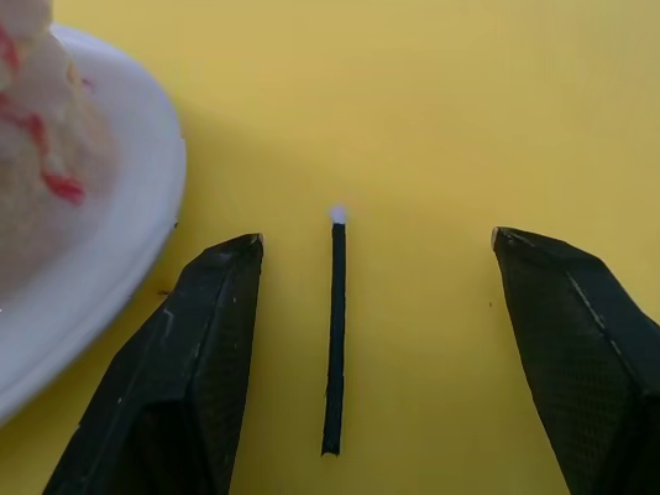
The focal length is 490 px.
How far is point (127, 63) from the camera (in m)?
0.122
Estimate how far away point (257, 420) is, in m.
0.085
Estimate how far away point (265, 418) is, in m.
0.085
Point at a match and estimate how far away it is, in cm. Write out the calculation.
Pixel: (335, 328)
Opposite edges: (331, 453), (342, 206)
Span in the image = √((342 − 331)² + (453 − 206)²) = 247 px
True span ≈ 5.2 cm
Depth = focal length × true span ÷ span in the image = 490 × 5.2 ÷ 247 = 10.3 cm
